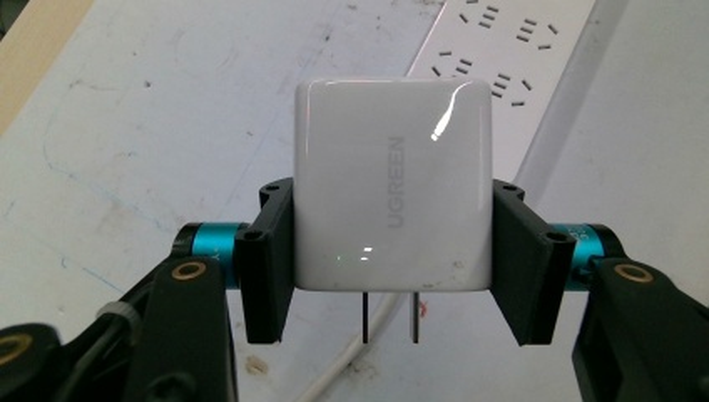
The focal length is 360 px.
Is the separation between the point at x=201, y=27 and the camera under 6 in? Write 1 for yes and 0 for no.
0
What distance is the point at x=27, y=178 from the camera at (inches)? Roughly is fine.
The point at x=27, y=178 sits about 11 in away.
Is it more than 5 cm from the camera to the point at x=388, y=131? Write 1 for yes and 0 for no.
1
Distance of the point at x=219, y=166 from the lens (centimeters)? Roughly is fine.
Estimated at 27 cm.
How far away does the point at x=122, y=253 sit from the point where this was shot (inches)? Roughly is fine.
Its depth is about 10 in.
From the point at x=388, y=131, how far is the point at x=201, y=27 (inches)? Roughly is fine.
roughly 11 in
